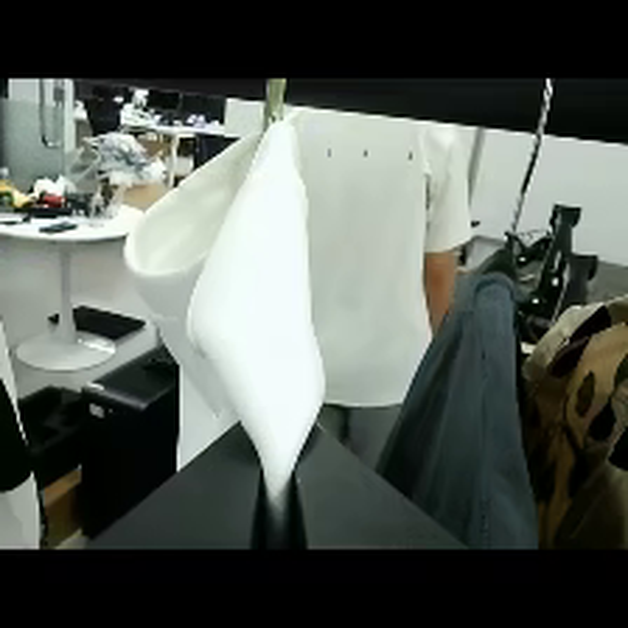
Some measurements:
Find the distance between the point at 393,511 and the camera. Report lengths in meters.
0.12 meters
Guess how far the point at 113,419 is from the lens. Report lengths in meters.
2.36 meters
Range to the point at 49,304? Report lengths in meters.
3.99 meters
